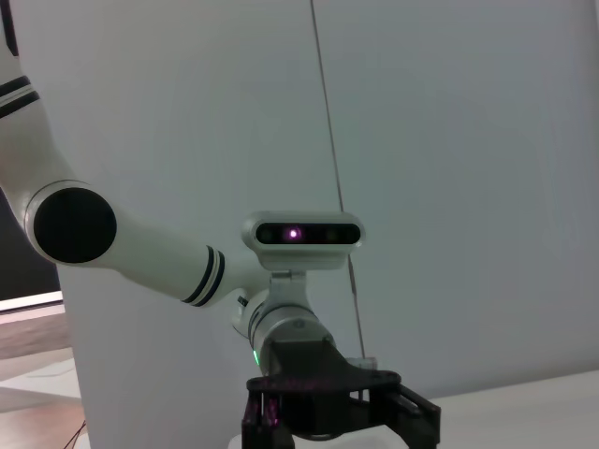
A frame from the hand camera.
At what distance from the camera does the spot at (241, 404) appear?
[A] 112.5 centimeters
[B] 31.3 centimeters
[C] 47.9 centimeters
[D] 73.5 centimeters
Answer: [D] 73.5 centimeters
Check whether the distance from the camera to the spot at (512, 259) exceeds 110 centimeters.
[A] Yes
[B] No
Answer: [B] No
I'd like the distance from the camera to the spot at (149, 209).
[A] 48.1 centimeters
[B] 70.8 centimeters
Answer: [B] 70.8 centimeters
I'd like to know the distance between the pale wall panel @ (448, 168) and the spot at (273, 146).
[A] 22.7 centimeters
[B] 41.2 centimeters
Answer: [A] 22.7 centimeters
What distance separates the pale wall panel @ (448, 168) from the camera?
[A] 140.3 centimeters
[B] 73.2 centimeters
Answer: [B] 73.2 centimeters
